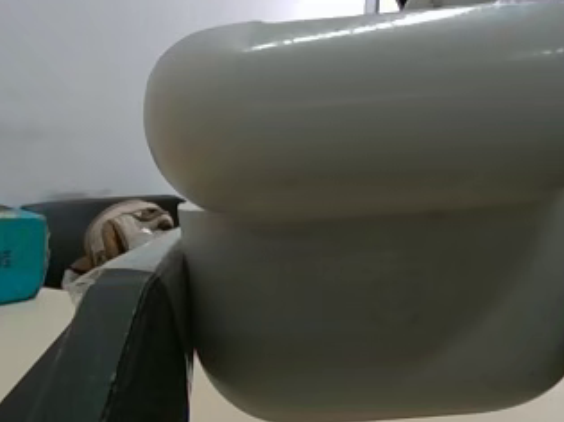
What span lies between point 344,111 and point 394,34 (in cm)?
1.0

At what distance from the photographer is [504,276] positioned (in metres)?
0.083

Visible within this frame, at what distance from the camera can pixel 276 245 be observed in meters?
0.085

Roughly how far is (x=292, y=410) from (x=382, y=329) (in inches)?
0.63

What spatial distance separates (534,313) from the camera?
3.29 inches

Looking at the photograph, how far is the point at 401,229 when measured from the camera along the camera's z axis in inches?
3.27

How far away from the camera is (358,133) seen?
72mm

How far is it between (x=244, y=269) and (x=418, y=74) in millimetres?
32

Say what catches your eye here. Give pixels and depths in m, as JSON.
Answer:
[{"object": "white case", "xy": [385, 240], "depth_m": 0.084}]

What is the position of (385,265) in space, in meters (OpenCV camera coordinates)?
(0.012, 0.007, 0.084)

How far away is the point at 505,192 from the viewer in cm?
7.7

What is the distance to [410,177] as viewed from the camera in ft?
0.243

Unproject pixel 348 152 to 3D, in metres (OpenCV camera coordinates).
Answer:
(0.007, -0.006, 0.073)

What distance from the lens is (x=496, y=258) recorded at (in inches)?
3.26

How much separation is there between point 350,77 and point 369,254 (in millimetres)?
23
